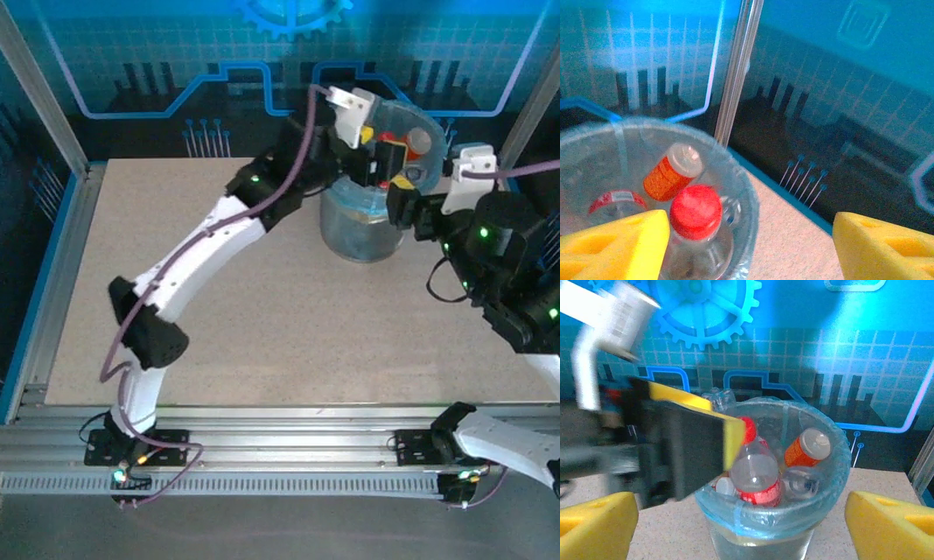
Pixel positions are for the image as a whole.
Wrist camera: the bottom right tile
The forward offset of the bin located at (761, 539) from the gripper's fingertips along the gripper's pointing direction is 15.2 cm.
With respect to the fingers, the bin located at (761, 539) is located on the right.
